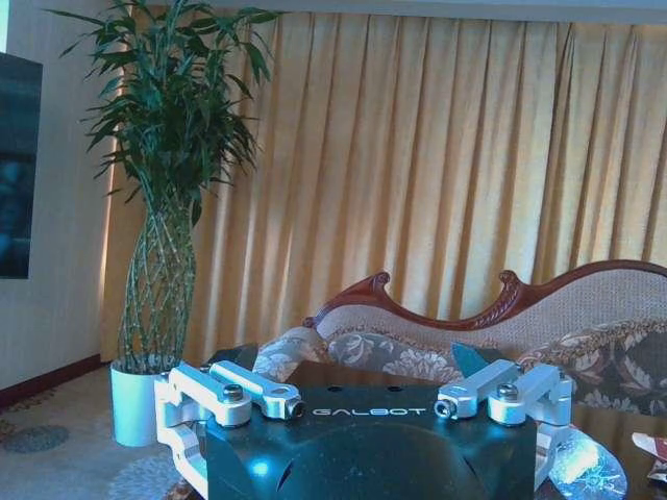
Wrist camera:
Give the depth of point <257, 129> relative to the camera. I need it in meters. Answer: About 2.500 meters.
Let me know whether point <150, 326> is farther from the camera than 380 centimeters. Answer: No.
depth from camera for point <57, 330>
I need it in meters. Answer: About 2.330 meters.
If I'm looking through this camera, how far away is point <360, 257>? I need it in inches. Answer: About 95.7 inches.
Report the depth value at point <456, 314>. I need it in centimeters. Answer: About 236.3 centimeters.
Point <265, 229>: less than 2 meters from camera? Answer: No.
